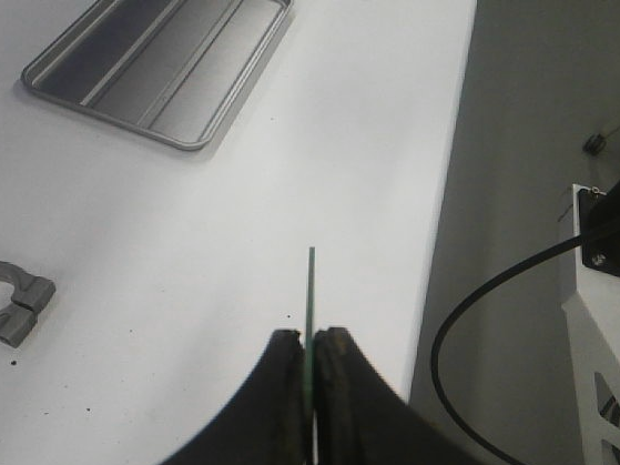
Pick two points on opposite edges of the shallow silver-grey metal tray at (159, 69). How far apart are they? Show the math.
Physical span: about 17.1 cm
Edges: (22, 74), (250, 74)
Apparent span = 250 - 22 = 228 px
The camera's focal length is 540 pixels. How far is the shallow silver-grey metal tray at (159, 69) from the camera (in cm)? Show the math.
Depth = focal length * physical span / apparent span = 540 * 17.1 / 228 = 40.5 cm
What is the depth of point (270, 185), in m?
0.400
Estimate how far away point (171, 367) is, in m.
0.306
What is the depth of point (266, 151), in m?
0.419
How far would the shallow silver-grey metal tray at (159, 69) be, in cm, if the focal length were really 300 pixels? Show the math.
Depth = focal length * physical span / apparent span = 300 * 17.1 / 228 = 22.5 cm
